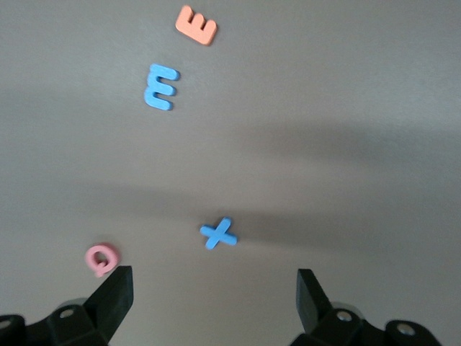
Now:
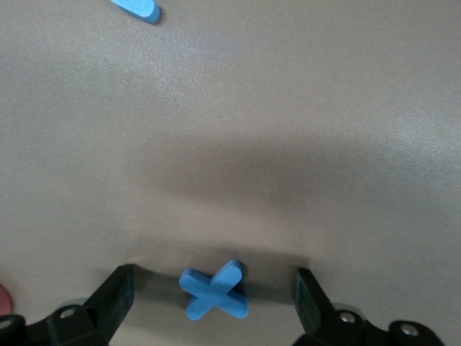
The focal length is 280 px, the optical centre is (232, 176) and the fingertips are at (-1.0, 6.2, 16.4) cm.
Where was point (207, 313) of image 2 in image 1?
[216, 245]
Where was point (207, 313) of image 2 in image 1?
[216, 244]
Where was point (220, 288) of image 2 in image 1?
[221, 230]
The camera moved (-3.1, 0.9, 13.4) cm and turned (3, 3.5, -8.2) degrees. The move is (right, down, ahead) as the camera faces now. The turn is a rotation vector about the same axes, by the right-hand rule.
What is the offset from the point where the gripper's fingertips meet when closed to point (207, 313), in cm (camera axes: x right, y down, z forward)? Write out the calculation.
In image 1: (216, 245)
Lens distortion: small
Corrected for the turn = (216, 245) rotated by (-3, -3.5, 8.2) degrees = (187, 257)
Disparity in y = 257 - 313 = -56 px
Pixels from centre = 257 - 176 = 81 px
Depth = (focal length * move down - pixels from centre * move ahead) / disparity = (280 * 0.9 - 81 * 13.4) / (-56) = (252 - 1085.4) / (-56) = -833.4 / (-56) = 14.9 cm
Right of the camera = (x - centre x) * depth / focal length = (207 - 232) * 14.9 / 280 = -1.3 cm
Down from the camera = (y - centre y) * depth / focal length = (313 - 176) * 14.9 / 280 = 7.3 cm
Offset = (right, down, depth) - fingertips = (-1.3, 7.3, 14.9) - (-1.0, 6.2, 16.4) = (-0.3, 1.1, -1.5) cm
Between the fingers? maybe
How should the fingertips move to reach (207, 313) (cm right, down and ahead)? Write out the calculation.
In image 1: (216, 244)
Lens distortion: small
Corrected for the turn = (216, 244) rotated by (-3, -3.5, 8.2) degrees = (188, 256)
Disparity in y = 256 - 313 = -57 px
Pixels from centre = 256 - 176 = 80 px
Depth = (focal length * move down - pixels from centre * move ahead) / disparity = (280 * 0.9 - 80 * 13.4) / (-57) = (252 - 1072) / (-57) = -820 / (-57) = 14.4 cm
Right of the camera = (x - centre x) * depth / focal length = (207 - 232) * 14.4 / 280 = -1.3 cm
Down from the camera = (y - centre y) * depth / focal length = (313 - 176) * 14.4 / 280 = 7.0 cm
Offset = (right, down, depth) - fingertips = (-1.3, 7.0, 14.4) - (-1.0, 6.2, 16.4) = (-0.3, 0.8, -2.0) cm
Between the fingers? yes
